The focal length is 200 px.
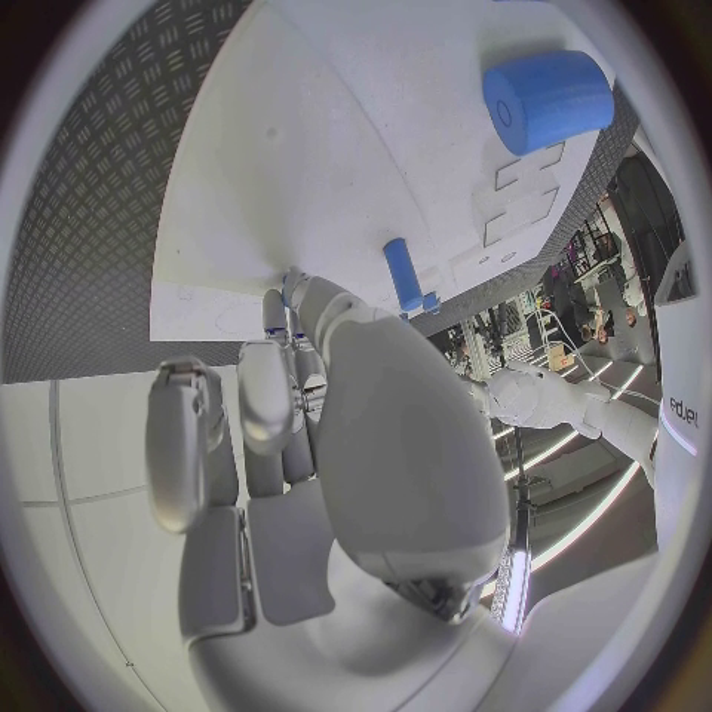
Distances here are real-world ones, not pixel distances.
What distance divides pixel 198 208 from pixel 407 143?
9.6 centimetres

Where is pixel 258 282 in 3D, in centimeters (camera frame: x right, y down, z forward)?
(-6.1, -4.0, 12.5)

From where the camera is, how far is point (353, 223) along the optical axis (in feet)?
0.345

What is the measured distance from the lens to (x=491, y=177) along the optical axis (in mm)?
84

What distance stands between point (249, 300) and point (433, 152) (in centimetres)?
16.0

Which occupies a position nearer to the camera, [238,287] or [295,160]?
[295,160]

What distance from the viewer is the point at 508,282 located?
1.141 ft

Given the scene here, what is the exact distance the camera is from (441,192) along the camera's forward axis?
10.2 cm

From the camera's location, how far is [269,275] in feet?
0.400

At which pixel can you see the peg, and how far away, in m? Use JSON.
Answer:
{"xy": [402, 273], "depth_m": 0.122}

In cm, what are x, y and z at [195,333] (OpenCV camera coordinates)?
(-16.3, -1.9, 17.5)

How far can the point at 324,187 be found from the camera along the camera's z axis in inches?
3.09

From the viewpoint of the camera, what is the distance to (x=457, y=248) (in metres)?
0.167

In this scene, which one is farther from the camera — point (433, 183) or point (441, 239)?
point (441, 239)

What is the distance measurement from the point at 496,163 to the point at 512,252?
178 mm

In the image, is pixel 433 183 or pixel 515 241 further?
pixel 515 241

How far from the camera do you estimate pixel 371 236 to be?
119mm

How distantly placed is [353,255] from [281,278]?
0.052 m

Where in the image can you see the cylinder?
(546, 100)
